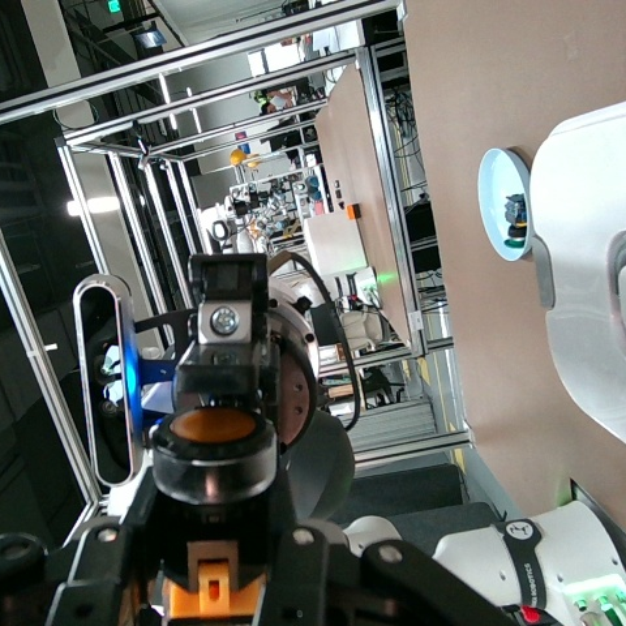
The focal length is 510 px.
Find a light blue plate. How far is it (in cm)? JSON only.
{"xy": [504, 172], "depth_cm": 78.7}
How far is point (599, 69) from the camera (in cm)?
53.3
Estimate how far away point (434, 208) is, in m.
1.280
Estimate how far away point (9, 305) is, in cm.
142.7
